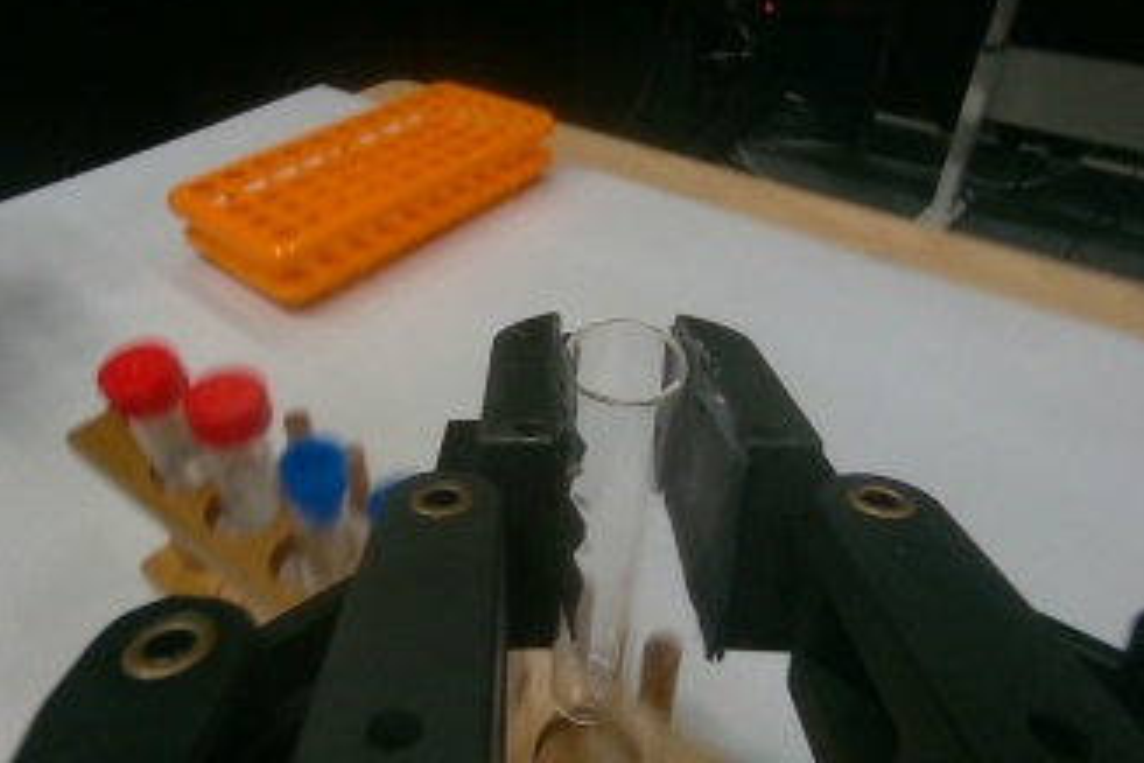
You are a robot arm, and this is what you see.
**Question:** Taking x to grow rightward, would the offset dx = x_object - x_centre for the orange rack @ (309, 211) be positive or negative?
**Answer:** negative

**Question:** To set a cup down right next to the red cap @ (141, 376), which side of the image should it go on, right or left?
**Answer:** left

